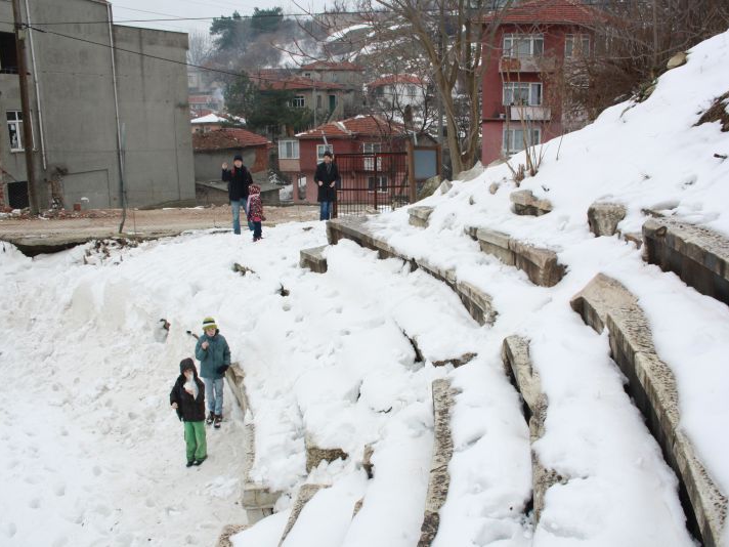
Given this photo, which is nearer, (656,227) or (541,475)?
(541,475)

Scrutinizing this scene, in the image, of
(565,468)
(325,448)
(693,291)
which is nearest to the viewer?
(565,468)

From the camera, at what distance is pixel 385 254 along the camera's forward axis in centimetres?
927

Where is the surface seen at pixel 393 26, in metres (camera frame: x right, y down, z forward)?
(0.63, -5.33, 15.46)

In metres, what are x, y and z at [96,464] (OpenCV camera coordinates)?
(-2.97, 2.12, 8.01)

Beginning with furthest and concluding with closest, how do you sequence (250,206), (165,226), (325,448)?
(165,226) → (250,206) → (325,448)

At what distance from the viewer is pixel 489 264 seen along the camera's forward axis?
22.6 feet

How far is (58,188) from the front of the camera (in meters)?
27.3

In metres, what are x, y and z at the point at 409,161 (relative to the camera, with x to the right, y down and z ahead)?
(0.96, -2.40, 15.37)

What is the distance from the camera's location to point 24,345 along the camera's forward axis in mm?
12068

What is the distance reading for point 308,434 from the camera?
607cm

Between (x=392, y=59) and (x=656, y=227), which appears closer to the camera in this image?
(x=656, y=227)

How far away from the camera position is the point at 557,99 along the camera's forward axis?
12137mm

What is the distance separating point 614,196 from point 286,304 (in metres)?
4.77

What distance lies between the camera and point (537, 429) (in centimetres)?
382

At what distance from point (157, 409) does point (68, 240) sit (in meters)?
6.91

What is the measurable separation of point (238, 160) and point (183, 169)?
20.2 meters

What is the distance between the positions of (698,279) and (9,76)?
2665 cm

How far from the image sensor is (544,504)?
10.5ft

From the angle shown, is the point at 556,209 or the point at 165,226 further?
the point at 165,226

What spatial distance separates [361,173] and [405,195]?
1.14 metres

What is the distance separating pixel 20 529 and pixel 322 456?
321 centimetres

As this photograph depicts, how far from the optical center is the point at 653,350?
374 centimetres
